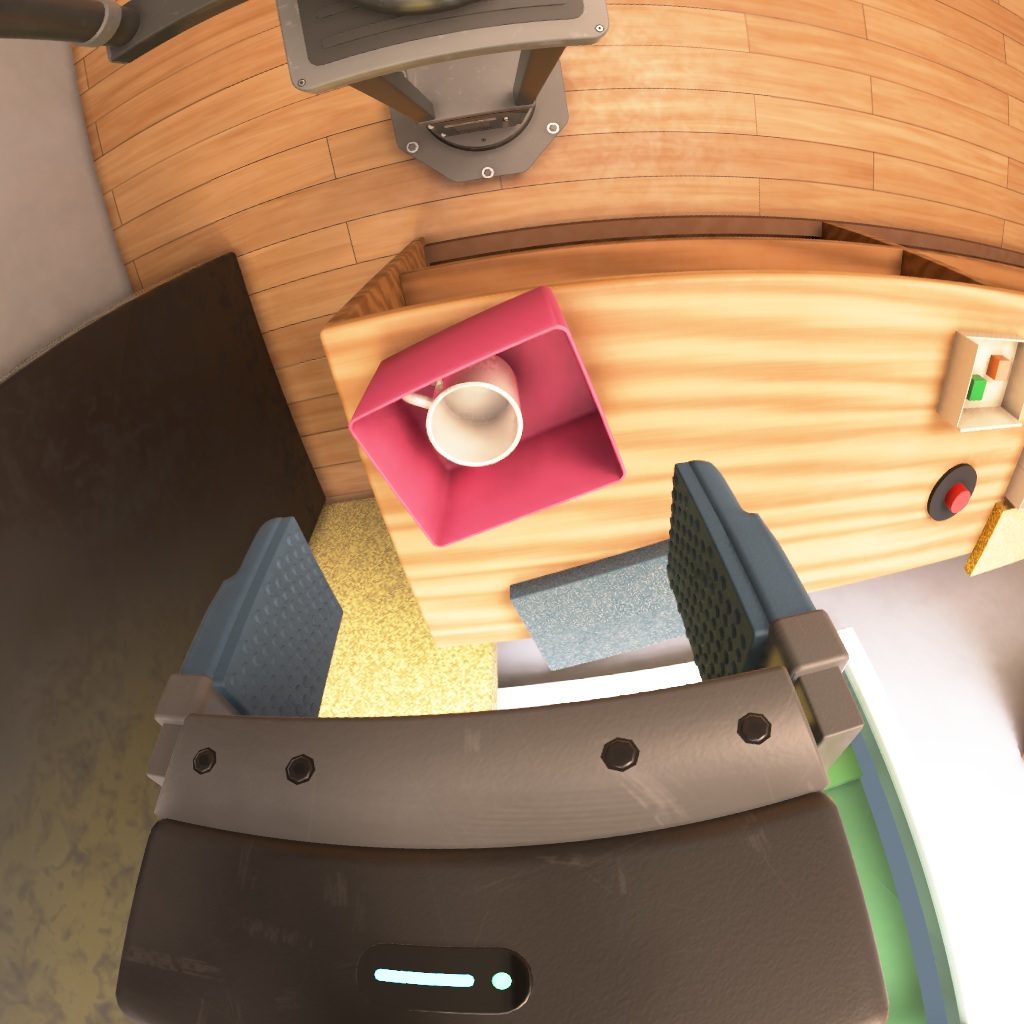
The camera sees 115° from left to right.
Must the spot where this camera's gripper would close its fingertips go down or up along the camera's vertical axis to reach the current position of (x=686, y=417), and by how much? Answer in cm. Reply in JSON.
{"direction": "up", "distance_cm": 12.1}

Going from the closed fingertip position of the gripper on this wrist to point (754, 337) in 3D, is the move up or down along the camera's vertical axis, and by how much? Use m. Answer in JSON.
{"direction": "up", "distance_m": 0.206}

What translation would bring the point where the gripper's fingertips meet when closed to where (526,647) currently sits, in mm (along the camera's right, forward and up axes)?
(43, 1124, -334)

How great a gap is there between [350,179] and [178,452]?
0.714m

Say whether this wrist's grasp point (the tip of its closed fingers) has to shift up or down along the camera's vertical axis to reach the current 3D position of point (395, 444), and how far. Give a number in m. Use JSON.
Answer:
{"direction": "up", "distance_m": 0.076}

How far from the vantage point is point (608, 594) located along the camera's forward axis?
0.713 m

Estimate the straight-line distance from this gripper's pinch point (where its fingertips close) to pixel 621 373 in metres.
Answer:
0.454

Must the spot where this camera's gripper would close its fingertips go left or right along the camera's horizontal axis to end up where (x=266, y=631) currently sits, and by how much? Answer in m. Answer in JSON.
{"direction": "left", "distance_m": 0.048}

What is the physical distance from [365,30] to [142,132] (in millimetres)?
1239

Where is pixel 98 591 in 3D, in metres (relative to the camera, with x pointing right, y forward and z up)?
(-0.617, 0.577, -0.119)

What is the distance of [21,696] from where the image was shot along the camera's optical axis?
0.394m

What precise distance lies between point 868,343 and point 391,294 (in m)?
0.682

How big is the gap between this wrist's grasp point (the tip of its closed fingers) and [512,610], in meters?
0.657

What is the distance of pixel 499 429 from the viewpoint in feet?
1.732

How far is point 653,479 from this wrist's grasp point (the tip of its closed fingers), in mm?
531

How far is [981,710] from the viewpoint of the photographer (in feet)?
2.643

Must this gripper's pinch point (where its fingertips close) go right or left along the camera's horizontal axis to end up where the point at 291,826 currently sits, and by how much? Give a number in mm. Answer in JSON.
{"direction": "left", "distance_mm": 23}

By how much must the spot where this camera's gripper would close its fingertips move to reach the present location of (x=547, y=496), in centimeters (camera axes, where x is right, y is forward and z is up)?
(4.0, 35.1, 2.4)

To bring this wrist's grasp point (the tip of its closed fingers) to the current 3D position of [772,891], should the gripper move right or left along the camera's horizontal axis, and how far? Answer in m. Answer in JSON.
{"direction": "right", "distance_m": 0.034}

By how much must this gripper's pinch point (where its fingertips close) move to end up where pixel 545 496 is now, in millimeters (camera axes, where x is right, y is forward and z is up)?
(38, 353, 24)
